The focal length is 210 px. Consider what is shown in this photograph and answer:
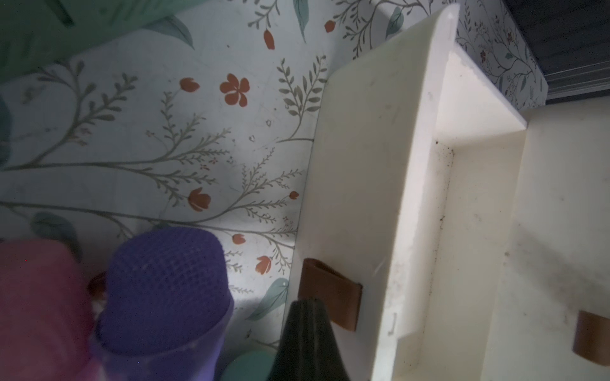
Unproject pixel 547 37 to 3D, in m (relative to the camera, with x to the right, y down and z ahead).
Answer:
(0.437, -0.257, 0.383)

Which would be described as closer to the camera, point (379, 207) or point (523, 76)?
point (379, 207)

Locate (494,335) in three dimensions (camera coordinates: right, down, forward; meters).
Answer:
(0.132, 0.094, 0.148)

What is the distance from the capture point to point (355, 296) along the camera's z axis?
0.10 meters

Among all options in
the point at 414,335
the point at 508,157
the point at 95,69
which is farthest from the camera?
the point at 414,335

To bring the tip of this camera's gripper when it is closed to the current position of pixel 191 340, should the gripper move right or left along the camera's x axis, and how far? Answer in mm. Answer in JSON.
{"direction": "left", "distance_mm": 41}

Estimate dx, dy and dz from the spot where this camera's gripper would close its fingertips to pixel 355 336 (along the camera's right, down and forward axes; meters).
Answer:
(0.023, 0.011, 0.001)

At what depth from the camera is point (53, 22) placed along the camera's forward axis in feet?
0.27

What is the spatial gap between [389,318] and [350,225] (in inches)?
1.59

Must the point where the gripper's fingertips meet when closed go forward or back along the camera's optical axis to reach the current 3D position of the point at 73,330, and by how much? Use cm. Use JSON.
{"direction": "back", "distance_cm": 2.6}

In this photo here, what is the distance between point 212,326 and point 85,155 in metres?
0.09

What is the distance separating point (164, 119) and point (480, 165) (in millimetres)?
247

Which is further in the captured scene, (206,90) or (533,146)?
(533,146)

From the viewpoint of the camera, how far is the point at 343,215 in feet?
0.38

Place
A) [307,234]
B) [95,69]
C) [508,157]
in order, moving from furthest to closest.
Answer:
[508,157]
[307,234]
[95,69]

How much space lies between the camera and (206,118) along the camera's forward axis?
11.4 cm

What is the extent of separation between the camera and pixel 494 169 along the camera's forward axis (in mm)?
180

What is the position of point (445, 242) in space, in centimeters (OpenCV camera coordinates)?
(14.8, 5.1, 22.4)

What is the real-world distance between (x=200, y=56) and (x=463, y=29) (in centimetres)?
29.0

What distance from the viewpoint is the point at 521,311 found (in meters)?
0.14

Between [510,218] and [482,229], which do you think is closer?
[510,218]

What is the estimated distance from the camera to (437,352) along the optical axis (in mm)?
215

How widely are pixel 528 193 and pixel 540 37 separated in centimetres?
44.6

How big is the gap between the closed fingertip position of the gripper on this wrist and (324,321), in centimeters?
1.8

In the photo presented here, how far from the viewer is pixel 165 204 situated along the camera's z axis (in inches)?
4.24

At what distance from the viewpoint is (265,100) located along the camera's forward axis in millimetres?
130

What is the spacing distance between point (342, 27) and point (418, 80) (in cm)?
9.6
